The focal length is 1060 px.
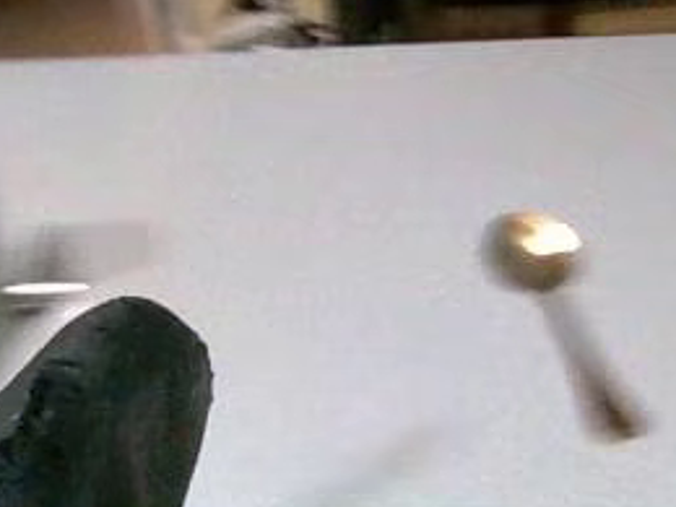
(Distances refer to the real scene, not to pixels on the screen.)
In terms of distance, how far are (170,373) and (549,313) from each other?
0.39m

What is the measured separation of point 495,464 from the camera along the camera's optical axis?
37.6 centimetres

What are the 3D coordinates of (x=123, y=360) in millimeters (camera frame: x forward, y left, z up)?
(88, 17, -9)

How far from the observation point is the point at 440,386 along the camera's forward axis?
0.42 m

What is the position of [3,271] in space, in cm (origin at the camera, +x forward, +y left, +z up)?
(57.2, 17.0, -1.0)

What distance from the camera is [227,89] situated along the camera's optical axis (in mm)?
877

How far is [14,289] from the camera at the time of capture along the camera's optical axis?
1.758 ft

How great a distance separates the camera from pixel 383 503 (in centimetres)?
36.5

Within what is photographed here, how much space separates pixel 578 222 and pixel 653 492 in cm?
22.8

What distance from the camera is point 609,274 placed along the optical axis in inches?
19.43

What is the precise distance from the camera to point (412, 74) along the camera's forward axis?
2.863 feet

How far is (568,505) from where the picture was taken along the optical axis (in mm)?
350

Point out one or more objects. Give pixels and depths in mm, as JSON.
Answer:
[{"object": "spoon", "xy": [562, 300], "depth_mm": 477}]

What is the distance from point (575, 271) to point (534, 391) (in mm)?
98
